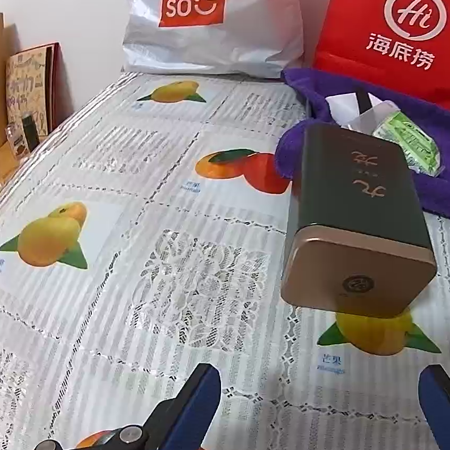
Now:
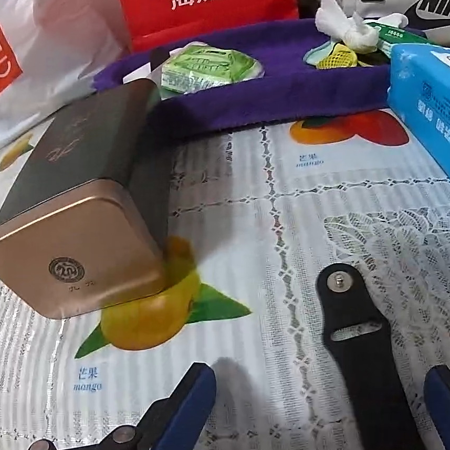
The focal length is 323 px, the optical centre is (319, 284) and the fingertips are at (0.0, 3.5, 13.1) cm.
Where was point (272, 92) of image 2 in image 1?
out of view
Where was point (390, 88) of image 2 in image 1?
out of view
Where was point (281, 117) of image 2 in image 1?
out of view
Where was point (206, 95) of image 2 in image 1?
[425, 181]
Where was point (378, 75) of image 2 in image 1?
out of view
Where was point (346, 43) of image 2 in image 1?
out of view
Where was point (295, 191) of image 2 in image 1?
out of view
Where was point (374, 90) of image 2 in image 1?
out of view
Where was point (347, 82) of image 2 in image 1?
out of view
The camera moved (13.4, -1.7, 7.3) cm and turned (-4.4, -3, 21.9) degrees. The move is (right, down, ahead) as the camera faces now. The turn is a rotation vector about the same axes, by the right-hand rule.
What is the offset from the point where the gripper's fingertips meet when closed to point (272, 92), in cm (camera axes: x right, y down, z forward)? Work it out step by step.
Match in image 1: out of view, so can't triangulate
Depth ≈ 18.7 cm
Right of the camera ≈ -3.2 cm
Down from the camera ≈ -12.8 cm
Offset = (right, down, depth) - fingertips = (-3.2, -12.8, 18.7) - (0.0, 3.5, 13.1) = (-3.2, -16.3, 5.6) cm
If I closed now, would that point be between the fingertips? no
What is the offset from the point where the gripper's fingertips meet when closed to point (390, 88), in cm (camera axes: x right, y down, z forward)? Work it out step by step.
Match in image 1: out of view, so can't triangulate
Depth ≈ 20.8 cm
Right of the camera ≈ 5.4 cm
Down from the camera ≈ -14.9 cm
Offset = (right, down, depth) - fingertips = (5.4, -14.9, 20.8) - (0.0, 3.5, 13.1) = (5.4, -18.4, 7.7) cm
If I closed now, would that point be between the fingertips? no
